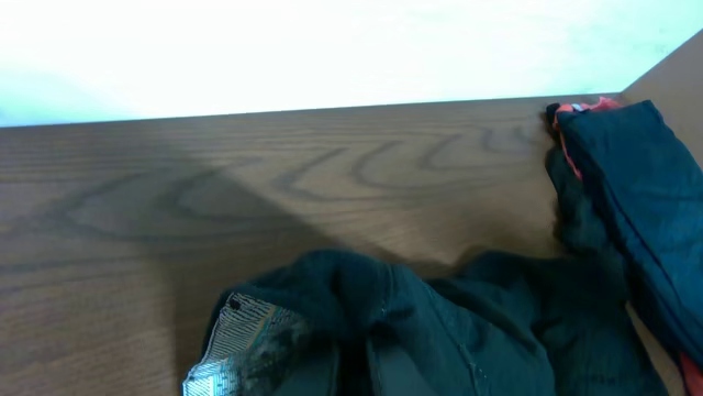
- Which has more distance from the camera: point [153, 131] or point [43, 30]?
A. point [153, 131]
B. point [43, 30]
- A
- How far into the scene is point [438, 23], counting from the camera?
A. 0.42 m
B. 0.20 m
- A
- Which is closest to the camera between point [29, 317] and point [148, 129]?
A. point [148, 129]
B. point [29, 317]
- B
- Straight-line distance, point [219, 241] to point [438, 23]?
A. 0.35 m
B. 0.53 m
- A
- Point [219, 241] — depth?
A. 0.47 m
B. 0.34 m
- B
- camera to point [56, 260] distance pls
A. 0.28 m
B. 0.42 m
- A
